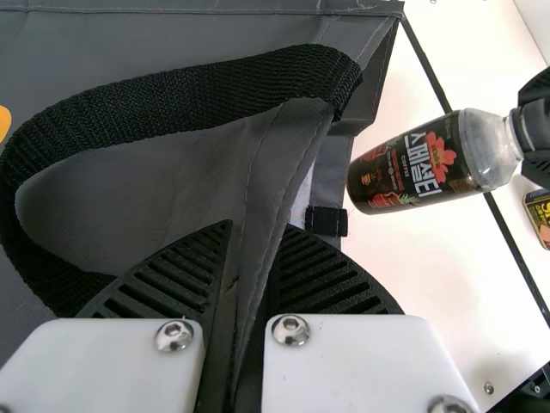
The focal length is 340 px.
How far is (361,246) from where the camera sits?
0.41 m

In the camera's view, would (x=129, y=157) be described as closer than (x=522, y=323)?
Yes

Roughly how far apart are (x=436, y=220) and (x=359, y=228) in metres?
0.12

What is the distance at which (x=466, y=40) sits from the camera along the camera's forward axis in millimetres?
564

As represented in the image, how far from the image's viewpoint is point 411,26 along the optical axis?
0.53 metres

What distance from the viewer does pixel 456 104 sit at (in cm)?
51.8

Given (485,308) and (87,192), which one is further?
(485,308)

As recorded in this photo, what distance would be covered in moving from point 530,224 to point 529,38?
37.2cm

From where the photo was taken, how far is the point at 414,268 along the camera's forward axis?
421mm

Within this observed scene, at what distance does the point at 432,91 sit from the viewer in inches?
20.00

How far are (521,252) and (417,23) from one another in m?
0.39

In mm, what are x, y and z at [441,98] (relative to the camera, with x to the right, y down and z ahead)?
(255, -157, 510)

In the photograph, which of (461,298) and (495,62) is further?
(495,62)

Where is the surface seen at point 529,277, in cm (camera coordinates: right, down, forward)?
(37.0, 11.1, 48.1)

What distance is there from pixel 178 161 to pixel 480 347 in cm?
45.0

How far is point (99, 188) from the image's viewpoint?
0.572 ft

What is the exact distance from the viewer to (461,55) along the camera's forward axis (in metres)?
0.55
